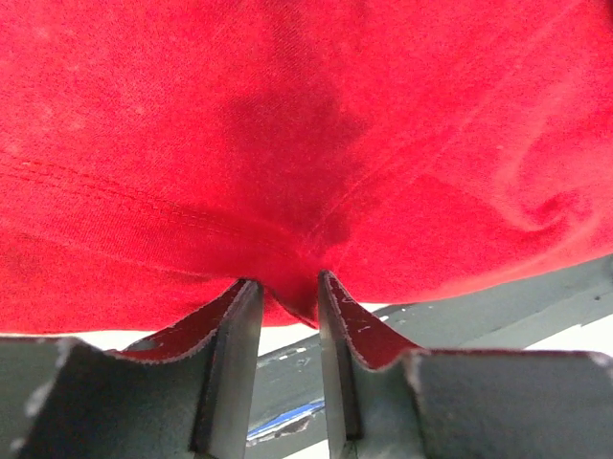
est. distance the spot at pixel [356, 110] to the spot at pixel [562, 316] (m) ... 0.276
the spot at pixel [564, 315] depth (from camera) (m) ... 0.298
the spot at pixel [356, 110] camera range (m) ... 0.131
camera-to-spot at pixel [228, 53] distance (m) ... 0.107
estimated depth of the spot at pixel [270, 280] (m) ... 0.156
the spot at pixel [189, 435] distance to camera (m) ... 0.064
